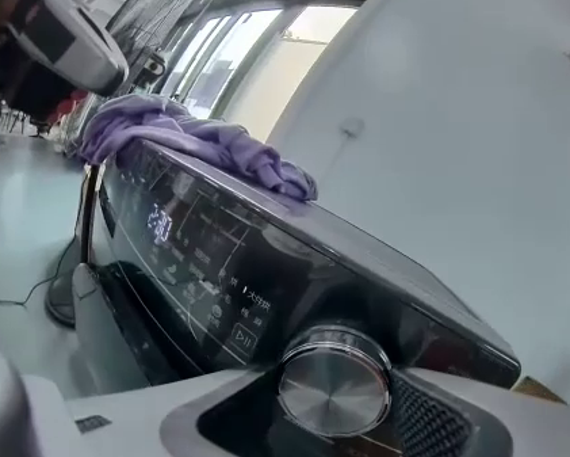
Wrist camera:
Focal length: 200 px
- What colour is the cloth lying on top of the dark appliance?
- The cloth is purple.
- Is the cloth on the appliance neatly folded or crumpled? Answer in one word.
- Crumpled
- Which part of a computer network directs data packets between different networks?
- A router
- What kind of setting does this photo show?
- An indoor room with windows
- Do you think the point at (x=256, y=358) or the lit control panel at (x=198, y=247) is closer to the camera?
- The point at (x=256, y=358).
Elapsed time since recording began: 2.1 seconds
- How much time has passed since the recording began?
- 2.1 seconds have passed since the recording began.
